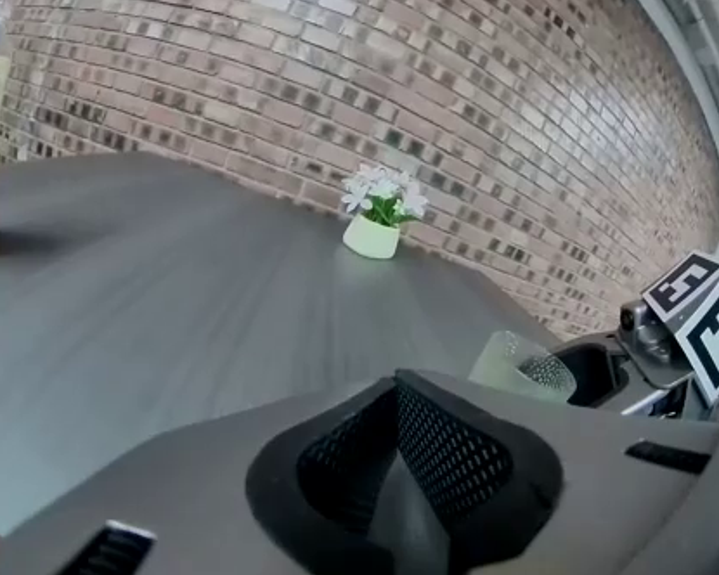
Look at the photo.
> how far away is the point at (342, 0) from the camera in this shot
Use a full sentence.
From the lens, the point at (342, 0) is about 18.8in away.
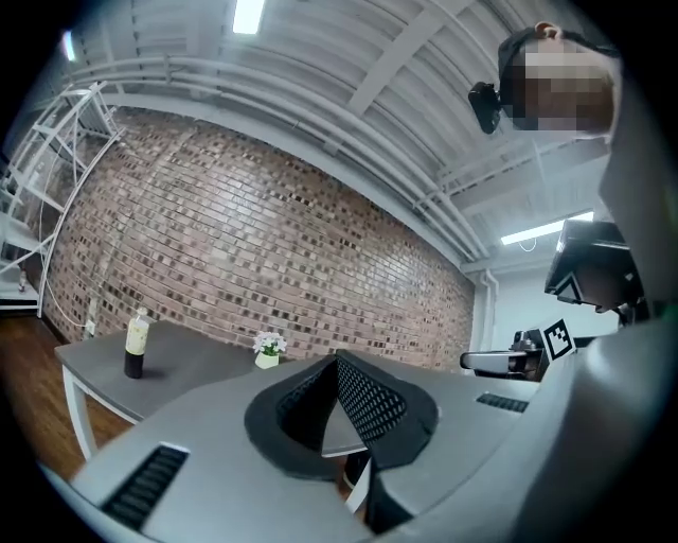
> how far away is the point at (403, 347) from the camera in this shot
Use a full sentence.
From the lens, the point at (403, 347) is about 61.6in away.
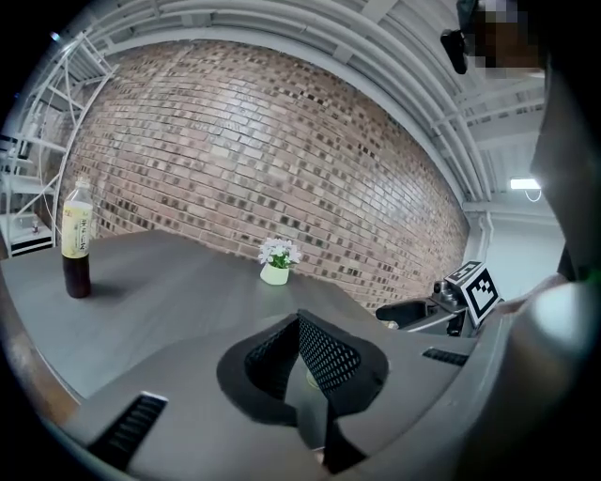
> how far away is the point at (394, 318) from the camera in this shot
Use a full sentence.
From the lens, the point at (394, 318) is about 8.8in away.
